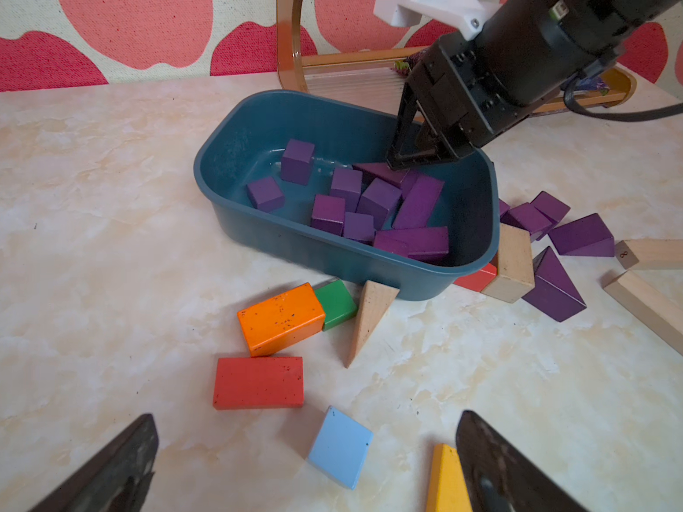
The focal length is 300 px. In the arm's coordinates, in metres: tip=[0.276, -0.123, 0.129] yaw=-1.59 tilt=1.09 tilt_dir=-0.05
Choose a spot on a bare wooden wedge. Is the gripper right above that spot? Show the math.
Bare wooden wedge: pixel (369, 315)
Where the gripper would land: (292, 454)
Gap right in the picture ≈ 0.054 m
Gap up in the picture ≈ 0.078 m
Picture right, in the arm's axes = (cos(yaw), sin(yaw)) = (cos(-1.59), sin(-1.59)) = (-0.019, -1.000)
Picture up, in the arm's axes = (-sin(yaw), cos(yaw)) = (1.000, -0.019)
Move = gap right × picture right + gap up × picture up = 0.054 × (-0.019, -1.000) + 0.078 × (1.000, -0.019) = (0.077, -0.055) m
Target = tip + move = (0.276, -0.123) + (0.077, -0.055) = (0.353, -0.178) m
Distance to move = √(0.077² + (-0.055)²) = 0.095 m
Lined up (within 0.02 m)? 0.095 ≥ 0.02, so no
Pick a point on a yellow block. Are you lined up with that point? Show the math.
Yellow block: pixel (446, 489)
Where the gripper would land: (292, 454)
Gap right in the picture ≈ 0.090 m
Gap up in the picture ≈ -0.018 m
Picture right, in the arm's axes = (cos(yaw), sin(yaw)) = (cos(-1.59), sin(-1.59)) = (-0.019, -1.000)
Picture up, in the arm's axes = (-sin(yaw), cos(yaw)) = (1.000, -0.019)
Move = gap right × picture right + gap up × picture up = 0.090 × (-0.019, -1.000) + (-0.018) × (1.000, -0.019) = (-0.020, -0.090) m
Target = tip + move = (0.276, -0.123) + (-0.020, -0.090) = (0.256, -0.213) m
Distance to move = √((-0.020)² + (-0.090)²) = 0.092 m
Lined up (within 0.02 m)? 0.092 ≥ 0.02, so no
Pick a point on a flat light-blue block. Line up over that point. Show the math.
Flat light-blue block: pixel (341, 447)
Where the gripper would land: (292, 454)
Gap right in the picture ≈ 0.027 m
Gap up in the picture ≈ 0.001 m
Picture right, in the arm's axes = (cos(yaw), sin(yaw)) = (cos(-1.59), sin(-1.59)) = (-0.019, -1.000)
Picture up, in the arm's axes = (-sin(yaw), cos(yaw)) = (1.000, -0.019)
Move = gap right × picture right + gap up × picture up = 0.027 × (-0.019, -1.000) + 0.001 × (1.000, -0.019) = (0.000, -0.027) m
Target = tip + move = (0.276, -0.123) + (0.000, -0.027) = (0.276, -0.150) m
Distance to move = √(0.000² + (-0.027)²) = 0.027 m
Lined up already (within 0.02 m)? 0.027 ≥ 0.02, so no
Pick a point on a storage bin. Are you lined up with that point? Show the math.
Storage bin: pixel (321, 258)
Where the gripper would land: (292, 454)
Gap right in the picture ≈ 0.020 m
Gap up in the picture ≈ 0.123 m
Picture right, in the arm's axes = (cos(yaw), sin(yaw)) = (cos(-1.59), sin(-1.59)) = (-0.019, -1.000)
Picture up, in the arm's axes = (-sin(yaw), cos(yaw)) = (1.000, -0.019)
Move = gap right × picture right + gap up × picture up = 0.020 × (-0.019, -1.000) + 0.123 × (1.000, -0.019) = (0.123, -0.022) m
Target = tip + move = (0.276, -0.123) + (0.123, -0.022) = (0.399, -0.145) m
Distance to move = √(0.123² + (-0.022)²) = 0.125 m
Lined up (within 0.02 m)? 0.125 ≥ 0.02, so no
